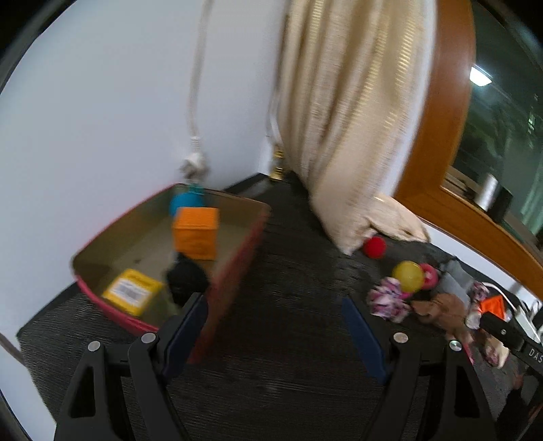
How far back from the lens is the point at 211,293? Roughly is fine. ~17 centimeters.
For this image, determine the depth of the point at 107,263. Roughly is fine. ~21 centimeters.
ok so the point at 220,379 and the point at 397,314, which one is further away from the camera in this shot The point at 397,314.
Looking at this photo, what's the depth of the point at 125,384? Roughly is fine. ~12 centimeters.
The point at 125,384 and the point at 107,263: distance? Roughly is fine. ~16 centimeters.
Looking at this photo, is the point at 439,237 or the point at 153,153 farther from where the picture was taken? The point at 439,237.
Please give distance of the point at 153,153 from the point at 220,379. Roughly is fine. ~31 centimeters.
